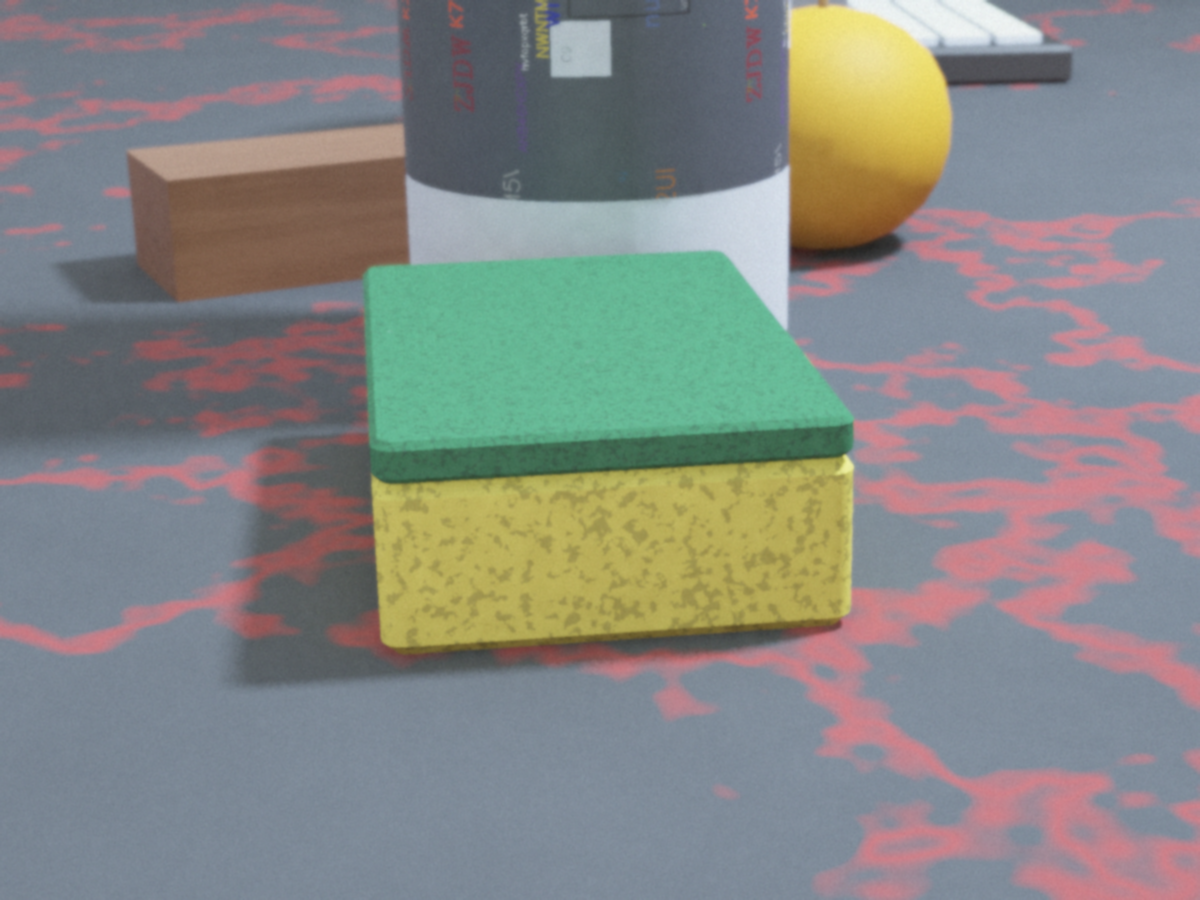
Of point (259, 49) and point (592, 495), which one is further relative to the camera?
point (259, 49)

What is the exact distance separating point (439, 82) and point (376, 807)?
173mm

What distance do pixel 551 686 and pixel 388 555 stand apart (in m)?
0.028

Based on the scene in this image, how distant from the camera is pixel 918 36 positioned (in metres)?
0.742

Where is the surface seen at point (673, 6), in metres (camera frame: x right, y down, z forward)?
(0.013, -0.078, 0.358)

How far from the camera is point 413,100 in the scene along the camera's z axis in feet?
1.256

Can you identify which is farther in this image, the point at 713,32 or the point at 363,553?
the point at 713,32

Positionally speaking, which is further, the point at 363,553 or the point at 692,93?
the point at 692,93

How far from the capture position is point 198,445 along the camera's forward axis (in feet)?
1.203

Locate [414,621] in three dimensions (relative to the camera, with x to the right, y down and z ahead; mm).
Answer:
(-25, 23, 275)

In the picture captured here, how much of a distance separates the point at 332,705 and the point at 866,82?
25.4 centimetres

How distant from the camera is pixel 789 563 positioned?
27.9 centimetres

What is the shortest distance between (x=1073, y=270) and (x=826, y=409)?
21.7 cm

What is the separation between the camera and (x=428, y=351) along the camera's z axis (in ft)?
1.012

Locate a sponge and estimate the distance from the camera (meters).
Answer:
[598, 455], 0.271 meters

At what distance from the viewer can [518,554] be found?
27.4 cm

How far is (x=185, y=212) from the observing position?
0.459 metres

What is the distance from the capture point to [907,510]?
0.328 metres
